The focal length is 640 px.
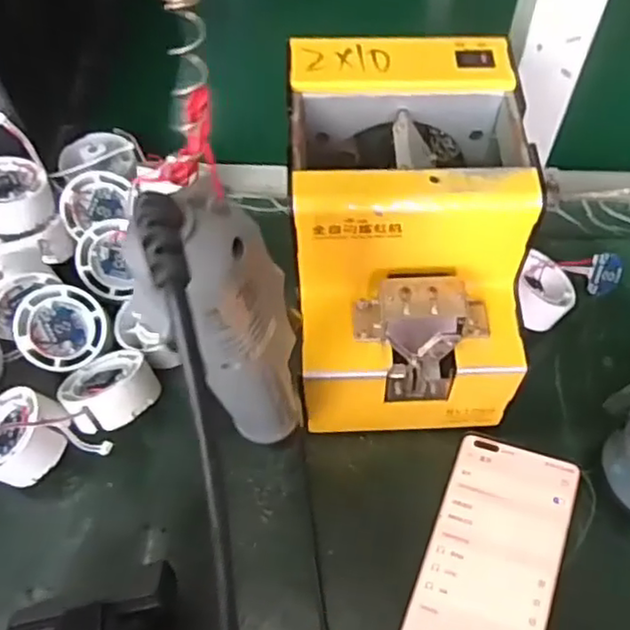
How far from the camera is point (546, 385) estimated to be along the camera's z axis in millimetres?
421

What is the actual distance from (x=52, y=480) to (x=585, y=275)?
37.9 centimetres

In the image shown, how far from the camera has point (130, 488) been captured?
39.4cm

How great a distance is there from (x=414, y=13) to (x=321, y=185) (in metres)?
0.94

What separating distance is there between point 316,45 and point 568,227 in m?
0.24

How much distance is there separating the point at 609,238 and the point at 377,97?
233mm

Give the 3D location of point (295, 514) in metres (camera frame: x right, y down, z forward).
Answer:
(-0.011, 0.124, 0.375)

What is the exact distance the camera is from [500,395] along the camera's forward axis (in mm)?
376

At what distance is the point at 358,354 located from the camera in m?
0.35

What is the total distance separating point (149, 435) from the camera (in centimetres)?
41.0

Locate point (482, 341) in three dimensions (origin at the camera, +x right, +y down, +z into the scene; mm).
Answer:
(94, 18, 346)

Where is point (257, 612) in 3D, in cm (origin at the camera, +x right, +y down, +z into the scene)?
(-3.2, 17.0, 34.2)

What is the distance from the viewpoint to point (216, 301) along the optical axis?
18.9cm

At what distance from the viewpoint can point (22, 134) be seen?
483 mm

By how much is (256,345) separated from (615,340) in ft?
1.01

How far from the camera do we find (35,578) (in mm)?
365

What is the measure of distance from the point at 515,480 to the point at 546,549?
0.04 m

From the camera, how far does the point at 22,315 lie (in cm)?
42.4
